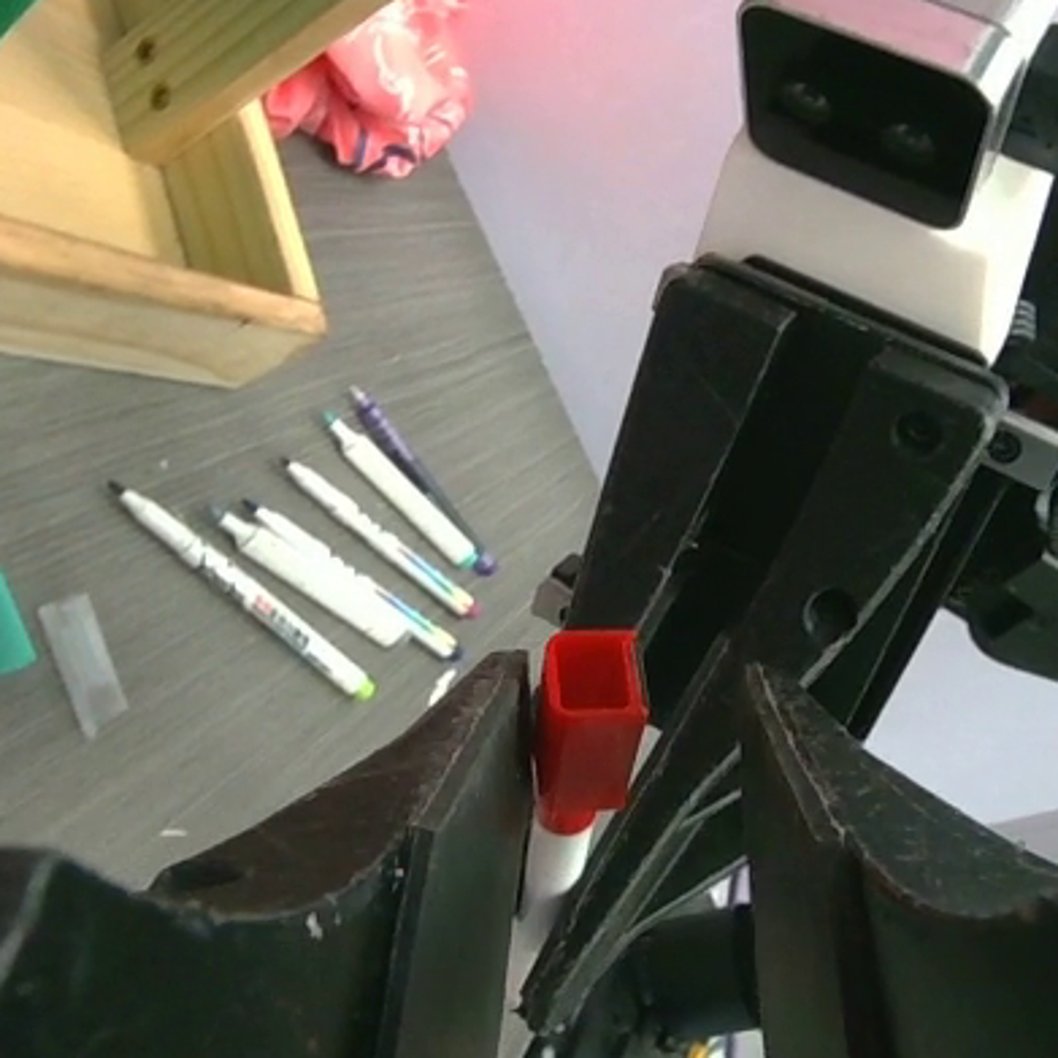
Q1. Would a 30 mm slot accommodate the red pen cap at (x=588, y=731) widthwise? Reply YES or NO.
A1. YES

Q2. Estimate the camera's range to the red pen cap at (x=588, y=731). [millimeters]
A2. About 129 mm

Q3. Give me the direct distance from the white marker at (x=223, y=575) to the red pen cap at (x=588, y=731). [millimeters]
A3. About 302 mm

